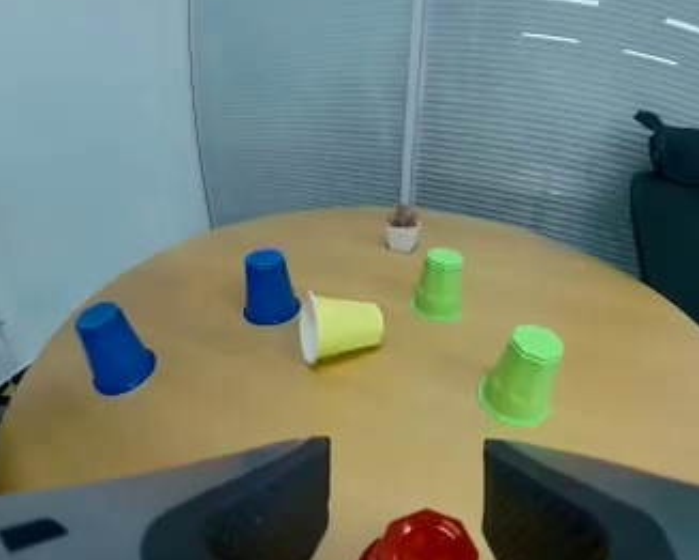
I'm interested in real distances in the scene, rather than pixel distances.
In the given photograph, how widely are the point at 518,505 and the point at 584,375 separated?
310mm

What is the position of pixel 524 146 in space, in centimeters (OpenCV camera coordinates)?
(50.9, -40.1, 82.2)

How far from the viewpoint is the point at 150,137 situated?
53.82 inches

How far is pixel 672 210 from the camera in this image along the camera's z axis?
1.453ft

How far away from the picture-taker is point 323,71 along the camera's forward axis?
1029 millimetres

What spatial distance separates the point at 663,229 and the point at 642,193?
3.30 inches

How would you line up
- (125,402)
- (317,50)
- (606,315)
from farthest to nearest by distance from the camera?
(317,50) → (606,315) → (125,402)

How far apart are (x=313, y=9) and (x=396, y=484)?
4.320 ft

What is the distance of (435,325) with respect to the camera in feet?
1.276

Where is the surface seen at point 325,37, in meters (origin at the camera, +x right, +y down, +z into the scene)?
(-0.104, -0.833, 0.964)

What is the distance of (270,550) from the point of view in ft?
0.239

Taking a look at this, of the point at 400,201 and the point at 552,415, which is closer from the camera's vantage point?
the point at 552,415

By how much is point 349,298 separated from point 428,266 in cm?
12.1

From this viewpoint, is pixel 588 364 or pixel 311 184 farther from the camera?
pixel 311 184

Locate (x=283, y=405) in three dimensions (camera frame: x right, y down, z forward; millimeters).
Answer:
(-64, 117, 293)

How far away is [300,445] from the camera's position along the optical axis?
10.1 centimetres

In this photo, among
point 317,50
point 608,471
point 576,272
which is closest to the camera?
point 608,471

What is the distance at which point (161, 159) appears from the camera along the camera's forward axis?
144.3 centimetres

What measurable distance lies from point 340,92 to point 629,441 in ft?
3.903

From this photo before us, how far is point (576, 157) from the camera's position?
0.755m

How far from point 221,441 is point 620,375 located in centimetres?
42.7

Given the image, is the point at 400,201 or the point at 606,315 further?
the point at 400,201

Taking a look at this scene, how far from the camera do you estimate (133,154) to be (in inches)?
53.26
